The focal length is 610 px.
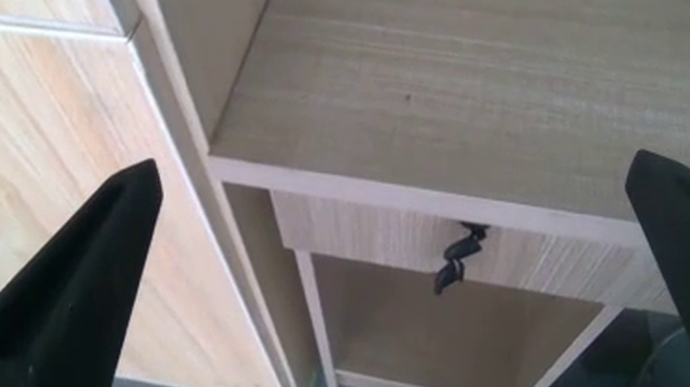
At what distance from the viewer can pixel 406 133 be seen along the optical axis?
0.371 meters

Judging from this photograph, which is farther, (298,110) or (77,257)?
(298,110)

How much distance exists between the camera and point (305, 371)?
834mm

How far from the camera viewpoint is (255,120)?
1.247 ft

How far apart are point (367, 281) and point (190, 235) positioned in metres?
0.509

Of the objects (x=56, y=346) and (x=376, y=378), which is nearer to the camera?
(x=56, y=346)

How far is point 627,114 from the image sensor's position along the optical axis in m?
0.375

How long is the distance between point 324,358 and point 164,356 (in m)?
0.197

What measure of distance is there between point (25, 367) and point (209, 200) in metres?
0.327

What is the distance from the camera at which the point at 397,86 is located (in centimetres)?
39.2

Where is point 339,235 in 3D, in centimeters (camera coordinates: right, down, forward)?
(-0.5, 3.1, 44.7)

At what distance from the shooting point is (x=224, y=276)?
48.6cm

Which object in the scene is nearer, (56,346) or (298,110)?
(56,346)

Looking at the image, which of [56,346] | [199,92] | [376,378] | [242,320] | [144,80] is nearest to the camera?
[56,346]

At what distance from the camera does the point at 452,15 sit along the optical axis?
16.78 inches

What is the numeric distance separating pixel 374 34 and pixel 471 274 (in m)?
0.185

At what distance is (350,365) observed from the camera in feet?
2.803

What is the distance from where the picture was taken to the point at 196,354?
0.694 metres

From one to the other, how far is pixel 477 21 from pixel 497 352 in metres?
0.562

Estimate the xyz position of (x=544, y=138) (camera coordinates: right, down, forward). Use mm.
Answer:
(117, -32, 367)

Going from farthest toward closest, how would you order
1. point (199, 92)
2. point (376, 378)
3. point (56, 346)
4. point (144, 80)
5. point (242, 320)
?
1. point (376, 378)
2. point (242, 320)
3. point (199, 92)
4. point (144, 80)
5. point (56, 346)

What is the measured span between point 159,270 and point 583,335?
1.245ft

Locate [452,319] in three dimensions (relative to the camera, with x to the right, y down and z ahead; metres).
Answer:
(0.152, 0.180, 0.882)
